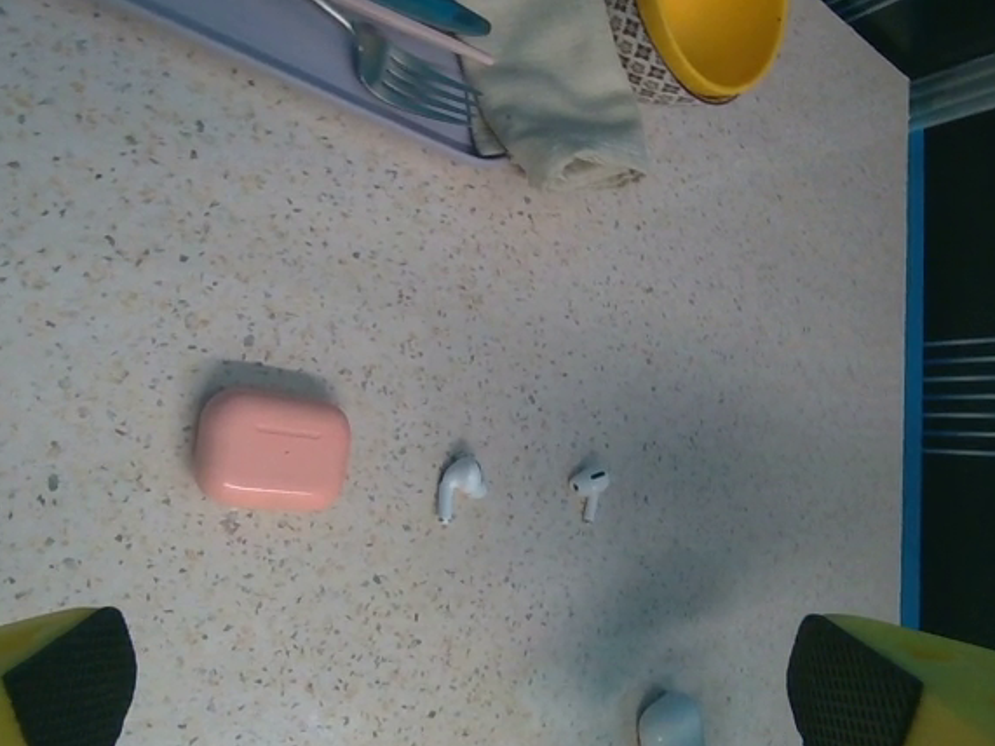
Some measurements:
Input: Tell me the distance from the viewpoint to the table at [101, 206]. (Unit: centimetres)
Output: Approximately 23.8 cm
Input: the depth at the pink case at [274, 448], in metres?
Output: Approximately 0.253 m
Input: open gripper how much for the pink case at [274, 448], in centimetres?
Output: Approximately 6.0 cm
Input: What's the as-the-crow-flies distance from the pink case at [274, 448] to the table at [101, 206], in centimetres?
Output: Approximately 10.5 cm
